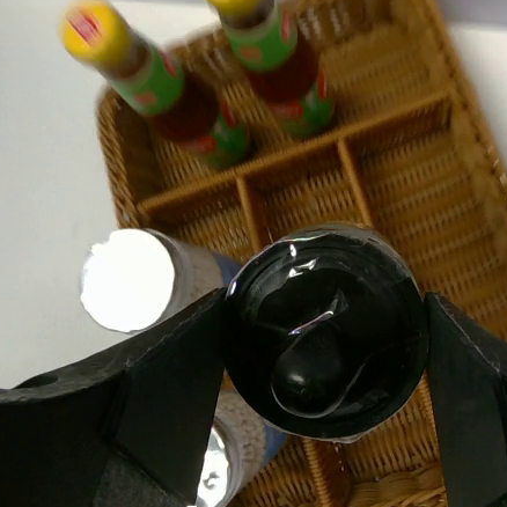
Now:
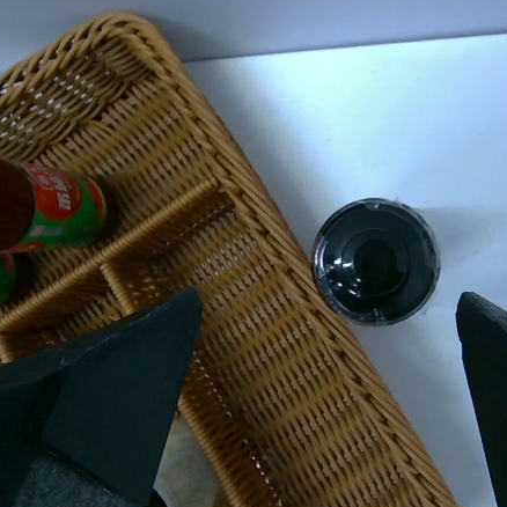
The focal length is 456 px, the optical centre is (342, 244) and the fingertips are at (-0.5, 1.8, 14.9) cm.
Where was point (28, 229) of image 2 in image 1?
[306, 93]
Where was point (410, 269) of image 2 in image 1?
out of view
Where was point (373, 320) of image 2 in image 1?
out of view
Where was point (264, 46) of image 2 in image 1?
[485, 17]
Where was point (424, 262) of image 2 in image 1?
out of view
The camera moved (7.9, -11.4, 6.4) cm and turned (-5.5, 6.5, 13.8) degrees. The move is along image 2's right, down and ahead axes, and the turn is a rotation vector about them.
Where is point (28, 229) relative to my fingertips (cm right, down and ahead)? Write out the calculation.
Match in image 1: (306, 93)
Lens distortion: small
With the camera's turn undone = (306, 93) rotated by (5.5, -6.5, -13.8) degrees = (209, 60)
Parallax in x = 209 - 28 = 181 px
Pixels from centre = 209 - 342 = -133 px
Depth = (focal length * move right - pixels from centre * move ahead) / parallax = (456 * 7.9 - (-133) * 6.4) / 181 = (3602.4 - (-851.2)) / 181 = 4453.6 / 181 = 24.6 cm
Right of the camera ≈ -17.2 cm
Down from the camera ≈ -0.8 cm
From the fingertips = (right, down, depth) - fingertips = (-17.2, -0.8, 24.6) - (-0.5, 1.8, 14.9) = (-16.7, -2.6, 9.7) cm
Between the fingers? no
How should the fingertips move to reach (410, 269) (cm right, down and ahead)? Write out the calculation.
Match in image 1: out of view, so can't triangulate
Depth ≈ 19.1 cm
Right of the camera = (x - centre x) * depth / focal length = (410 - 342) * 19.1 / 456 = 2.8 cm
Down from the camera = (y - centre y) * depth / focal length = (269 - 244) * 19.1 / 456 = 1.0 cm
From the fingertips = (right, down, depth) - fingertips = (2.8, 1.0, 19.1) - (-0.5, 1.8, 14.9) = (3.3, -0.8, 4.2) cm
Between the fingers? no
